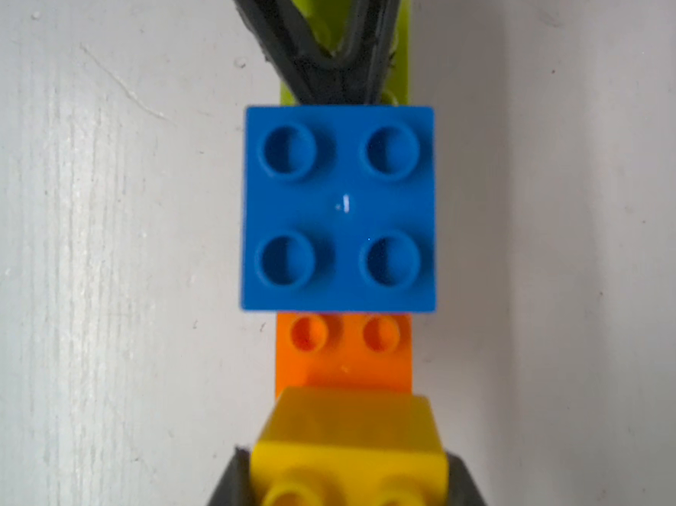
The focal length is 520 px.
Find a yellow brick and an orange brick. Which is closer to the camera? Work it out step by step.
Yellow brick: at (347, 467), depth ≈ 8.0 cm
Orange brick: at (336, 349), depth ≈ 10.3 cm
Compare the depths: 8.0 < 10.3
Closer: yellow brick
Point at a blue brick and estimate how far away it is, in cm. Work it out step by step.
Pixel: (341, 168)
Opposite edges: (244, 209), (434, 209)
Apparent size = 434 - 244 = 190 px
True size ≈ 3.0 cm
Distance = focal length × true size / apparent size = 520 × 3.0 / 190 = 8.2 cm
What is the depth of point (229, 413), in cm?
17.3
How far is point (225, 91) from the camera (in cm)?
18.4
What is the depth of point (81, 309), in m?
0.177
